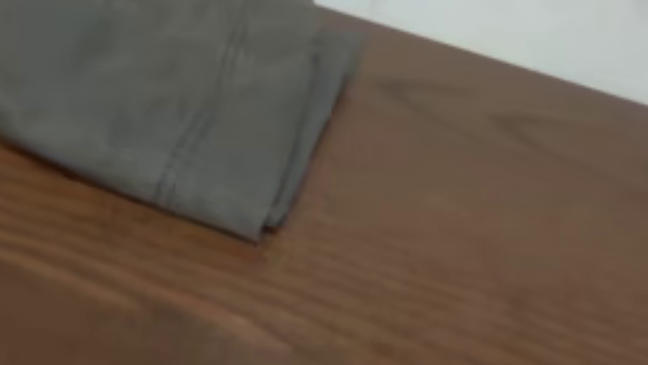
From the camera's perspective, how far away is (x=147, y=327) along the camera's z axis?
0.32m

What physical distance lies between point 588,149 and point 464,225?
148mm

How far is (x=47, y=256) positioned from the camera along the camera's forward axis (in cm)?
34.2

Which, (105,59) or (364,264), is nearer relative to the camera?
(364,264)

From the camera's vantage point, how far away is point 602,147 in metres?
0.52

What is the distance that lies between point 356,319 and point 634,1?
35.2 cm

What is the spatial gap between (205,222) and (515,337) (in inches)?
5.95

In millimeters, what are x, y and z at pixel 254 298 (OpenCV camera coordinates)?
(-28, 49, 345)

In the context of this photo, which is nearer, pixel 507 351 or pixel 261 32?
pixel 507 351

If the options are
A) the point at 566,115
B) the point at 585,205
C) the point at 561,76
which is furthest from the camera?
the point at 561,76

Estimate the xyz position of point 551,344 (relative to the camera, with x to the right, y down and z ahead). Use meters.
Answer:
(0.105, 0.075, 0.357)

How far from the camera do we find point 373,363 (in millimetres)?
328

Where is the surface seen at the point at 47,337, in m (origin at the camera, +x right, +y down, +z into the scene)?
(-0.101, 0.057, 0.309)

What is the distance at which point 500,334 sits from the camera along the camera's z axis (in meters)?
0.36

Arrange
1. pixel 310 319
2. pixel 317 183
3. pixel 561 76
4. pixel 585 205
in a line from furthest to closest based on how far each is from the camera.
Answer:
pixel 561 76, pixel 585 205, pixel 317 183, pixel 310 319

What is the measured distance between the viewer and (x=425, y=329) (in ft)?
1.15

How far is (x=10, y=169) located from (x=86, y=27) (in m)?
0.10

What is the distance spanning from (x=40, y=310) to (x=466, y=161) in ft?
0.83

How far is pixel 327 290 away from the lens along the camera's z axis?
0.36m

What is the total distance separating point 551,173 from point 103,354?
0.29 m

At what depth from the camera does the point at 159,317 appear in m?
0.33

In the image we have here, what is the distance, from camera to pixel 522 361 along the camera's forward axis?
34.5 centimetres

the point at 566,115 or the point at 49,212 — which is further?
the point at 566,115
